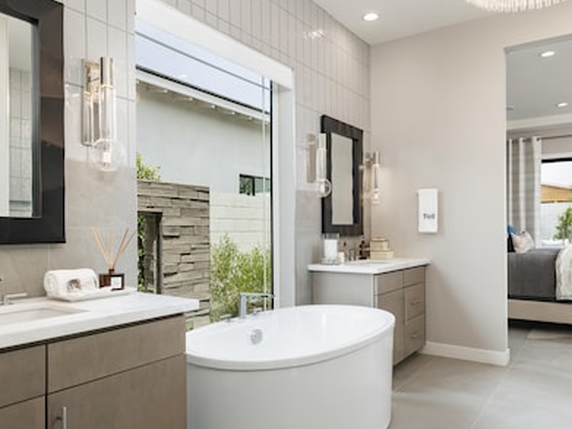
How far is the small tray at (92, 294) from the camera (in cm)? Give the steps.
Opposite edges: (50, 299), (136, 289)
True size ≈ 33.8 cm
Apparent size = √((136 − 50)² + (299 − 289)²) = 87 px
Focal length ≈ 480 px
Distance = focal length × true size ÷ apparent size = 480 × 33.8 ÷ 87 = 186.5 cm
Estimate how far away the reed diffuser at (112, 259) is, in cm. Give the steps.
Opposite edges: (124, 230), (123, 289)
True size ≈ 26.7 cm
Apparent size = √((124 − 123)² + (289 − 230)²) = 59 px
Distance = focal length × true size ÷ apparent size = 480 × 26.7 ÷ 59 = 217.2 cm
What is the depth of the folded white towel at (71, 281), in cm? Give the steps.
Opposite edges: (43, 284), (98, 282)
True size ≈ 21.7 cm
Apparent size = √((98 − 43)² + (284 − 282)²) = 55 px
Distance = focal length × true size ÷ apparent size = 480 × 21.7 ÷ 55 = 189.4 cm
